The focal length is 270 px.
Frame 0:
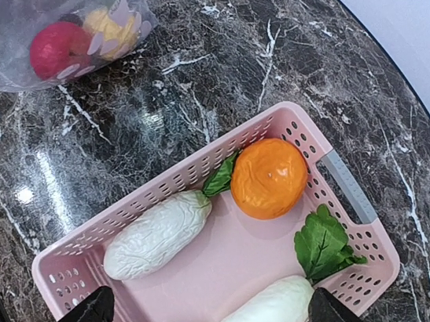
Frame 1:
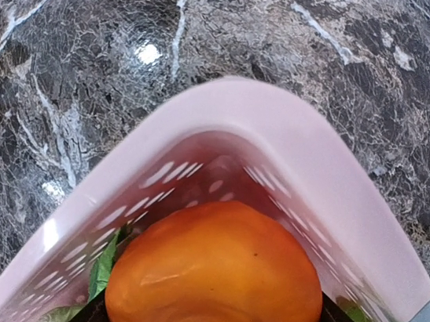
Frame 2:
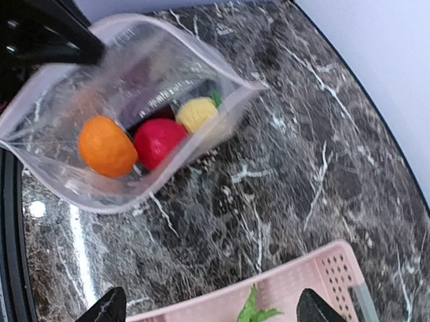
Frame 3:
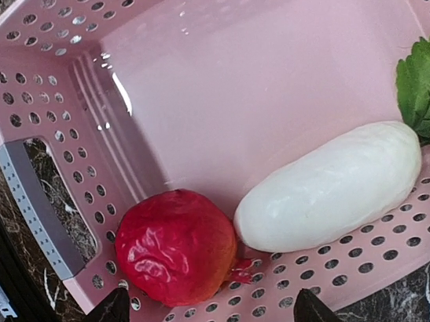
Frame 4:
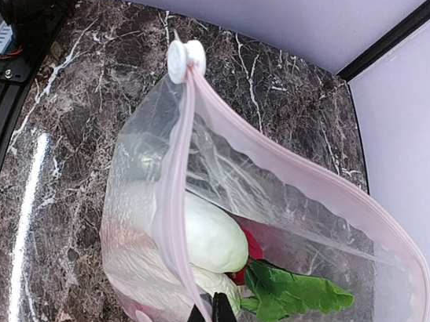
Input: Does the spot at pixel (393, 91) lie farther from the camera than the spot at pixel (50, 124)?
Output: Yes.
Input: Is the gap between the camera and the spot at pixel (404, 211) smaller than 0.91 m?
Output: Yes.
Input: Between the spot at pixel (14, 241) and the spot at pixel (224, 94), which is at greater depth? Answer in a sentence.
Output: That would be the spot at pixel (224, 94).
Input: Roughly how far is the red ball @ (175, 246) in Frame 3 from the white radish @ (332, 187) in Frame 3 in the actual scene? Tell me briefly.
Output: approx 0.085 m
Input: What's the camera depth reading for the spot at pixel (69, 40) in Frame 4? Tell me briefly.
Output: About 0.400 m.
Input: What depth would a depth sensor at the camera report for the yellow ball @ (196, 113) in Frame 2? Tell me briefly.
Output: Close to 0.354 m.
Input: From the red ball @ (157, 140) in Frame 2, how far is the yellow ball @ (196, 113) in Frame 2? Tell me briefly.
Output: Close to 0.070 m.
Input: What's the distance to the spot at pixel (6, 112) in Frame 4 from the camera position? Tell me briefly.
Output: Roughly 0.318 m.
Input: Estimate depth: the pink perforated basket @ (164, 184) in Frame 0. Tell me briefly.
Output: 0.231 m.
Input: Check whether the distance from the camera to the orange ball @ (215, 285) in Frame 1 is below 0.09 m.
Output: Yes.
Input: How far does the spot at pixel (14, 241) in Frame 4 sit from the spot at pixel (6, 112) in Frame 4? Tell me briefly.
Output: Best guess: 0.194 m.
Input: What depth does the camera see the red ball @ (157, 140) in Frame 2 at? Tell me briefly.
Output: Estimated at 0.317 m.
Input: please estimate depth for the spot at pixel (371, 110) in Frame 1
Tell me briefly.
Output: Close to 0.120 m.
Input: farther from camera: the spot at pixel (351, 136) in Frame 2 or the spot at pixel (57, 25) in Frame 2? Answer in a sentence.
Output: The spot at pixel (351, 136) in Frame 2 lies farther out.
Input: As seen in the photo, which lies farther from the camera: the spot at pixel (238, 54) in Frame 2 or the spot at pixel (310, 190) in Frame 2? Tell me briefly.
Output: Looks like the spot at pixel (238, 54) in Frame 2.
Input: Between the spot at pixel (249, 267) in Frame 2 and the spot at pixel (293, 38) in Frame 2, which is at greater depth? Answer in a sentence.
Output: My answer is the spot at pixel (293, 38) in Frame 2.
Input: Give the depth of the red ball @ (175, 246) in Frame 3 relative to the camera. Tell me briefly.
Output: Roughly 0.128 m from the viewpoint.
